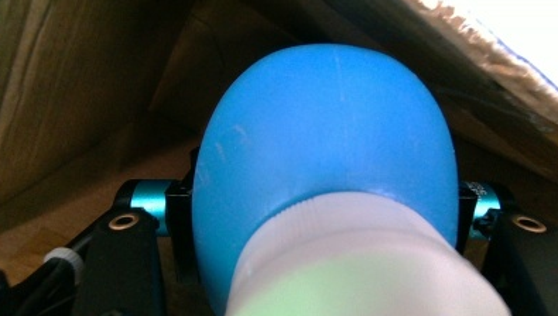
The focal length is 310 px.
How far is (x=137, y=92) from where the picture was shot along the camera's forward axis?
0.524 feet

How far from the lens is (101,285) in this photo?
66 millimetres

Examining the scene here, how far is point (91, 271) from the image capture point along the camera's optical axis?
0.068 metres

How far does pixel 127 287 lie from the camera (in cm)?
6.6

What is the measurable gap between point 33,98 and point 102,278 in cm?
4.6

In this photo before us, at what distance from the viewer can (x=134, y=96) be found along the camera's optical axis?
157 mm

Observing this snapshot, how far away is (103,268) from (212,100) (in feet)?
0.497

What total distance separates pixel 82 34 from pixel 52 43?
0.012 meters

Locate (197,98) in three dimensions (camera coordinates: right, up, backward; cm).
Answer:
(-5.5, 4.0, -20.6)

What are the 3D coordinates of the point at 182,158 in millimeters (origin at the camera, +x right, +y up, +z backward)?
(-54, 0, -174)

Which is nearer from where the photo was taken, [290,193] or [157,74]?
[290,193]

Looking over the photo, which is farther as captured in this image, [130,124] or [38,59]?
[130,124]

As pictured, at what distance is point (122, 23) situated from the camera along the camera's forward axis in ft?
0.334

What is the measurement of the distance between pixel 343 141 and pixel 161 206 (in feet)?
0.194

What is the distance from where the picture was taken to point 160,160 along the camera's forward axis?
0.516ft

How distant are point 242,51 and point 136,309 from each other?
6.64 inches

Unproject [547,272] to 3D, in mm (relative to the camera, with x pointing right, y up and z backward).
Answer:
(61, -26, -69)

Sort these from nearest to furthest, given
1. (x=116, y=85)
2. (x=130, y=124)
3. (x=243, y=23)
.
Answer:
(x=116, y=85), (x=130, y=124), (x=243, y=23)

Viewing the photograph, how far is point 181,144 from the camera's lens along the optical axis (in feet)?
0.615

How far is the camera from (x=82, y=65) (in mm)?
89

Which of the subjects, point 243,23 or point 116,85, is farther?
point 243,23

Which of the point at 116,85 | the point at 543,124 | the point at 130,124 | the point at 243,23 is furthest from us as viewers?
the point at 243,23
